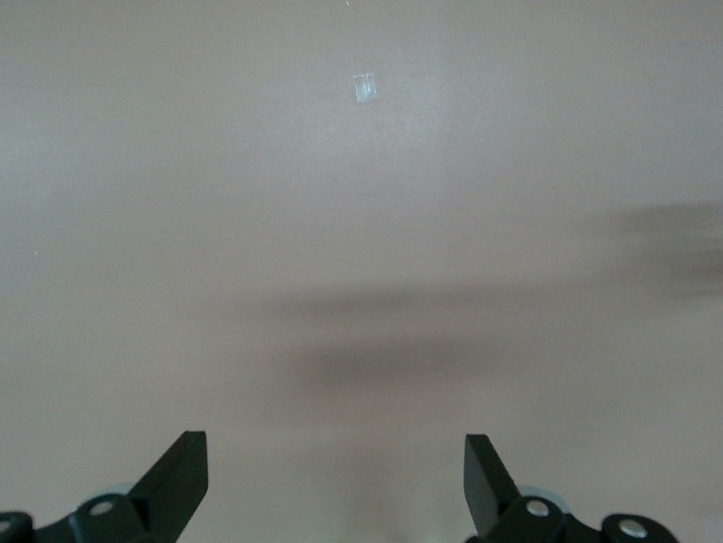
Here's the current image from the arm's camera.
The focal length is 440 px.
the spot at (x=175, y=324) depth (from camera) - 591 mm
range delta the spot at (x=45, y=485) minus the spot at (x=134, y=88) - 139 mm
camera range to the spot at (x=573, y=404) - 591 mm
depth reading for the spot at (x=470, y=161) - 525 mm
the spot at (x=573, y=404) to the spot at (x=175, y=324) straight line - 550 mm
